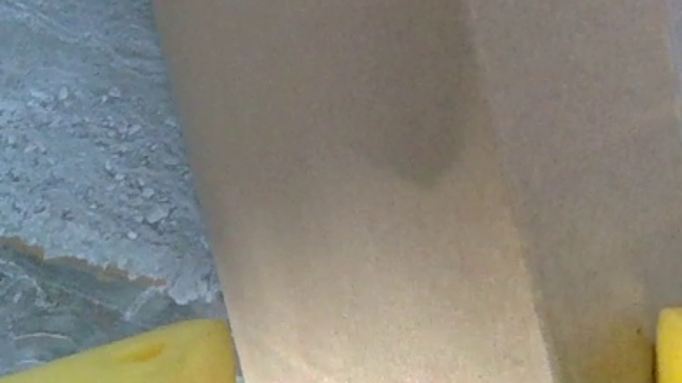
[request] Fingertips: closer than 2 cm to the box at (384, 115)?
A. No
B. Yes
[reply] A
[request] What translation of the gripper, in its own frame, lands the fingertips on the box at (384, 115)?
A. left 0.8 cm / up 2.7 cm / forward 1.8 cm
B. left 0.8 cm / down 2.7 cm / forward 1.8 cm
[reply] A
